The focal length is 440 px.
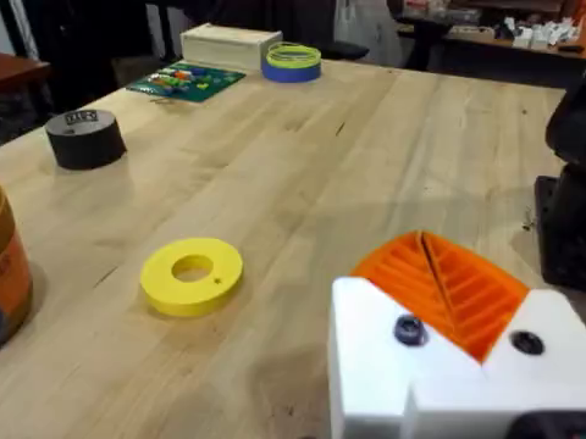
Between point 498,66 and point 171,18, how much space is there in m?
1.592

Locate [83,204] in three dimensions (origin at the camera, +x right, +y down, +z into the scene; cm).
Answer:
(-24.0, -1.7, 52.2)

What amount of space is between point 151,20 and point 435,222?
221.6 centimetres

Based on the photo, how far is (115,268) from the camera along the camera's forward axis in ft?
1.413

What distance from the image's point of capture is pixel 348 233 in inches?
18.62

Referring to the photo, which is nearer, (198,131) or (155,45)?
(198,131)

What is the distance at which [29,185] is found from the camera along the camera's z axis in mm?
555

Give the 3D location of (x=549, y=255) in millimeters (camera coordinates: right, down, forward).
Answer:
(251, 35, 422)

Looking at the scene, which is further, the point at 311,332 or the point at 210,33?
the point at 210,33

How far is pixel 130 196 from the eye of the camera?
534 mm

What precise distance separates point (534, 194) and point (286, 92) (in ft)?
1.530

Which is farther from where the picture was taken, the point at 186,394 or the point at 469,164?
the point at 469,164

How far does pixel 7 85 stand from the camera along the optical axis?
1412 mm

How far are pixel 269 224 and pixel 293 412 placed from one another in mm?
222

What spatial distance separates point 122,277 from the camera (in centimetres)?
42.0

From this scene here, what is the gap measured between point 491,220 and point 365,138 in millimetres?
239

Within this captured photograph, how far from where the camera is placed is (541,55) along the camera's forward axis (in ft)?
5.508

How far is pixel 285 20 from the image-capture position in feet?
4.443

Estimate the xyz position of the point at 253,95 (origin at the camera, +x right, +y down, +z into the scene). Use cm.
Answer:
(-7.0, -22.3, 80.6)

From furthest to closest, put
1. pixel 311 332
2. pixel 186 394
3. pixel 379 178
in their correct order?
pixel 379 178
pixel 311 332
pixel 186 394

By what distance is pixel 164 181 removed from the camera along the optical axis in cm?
56.2

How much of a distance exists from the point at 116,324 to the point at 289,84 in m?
0.609

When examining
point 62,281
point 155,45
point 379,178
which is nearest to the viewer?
point 62,281
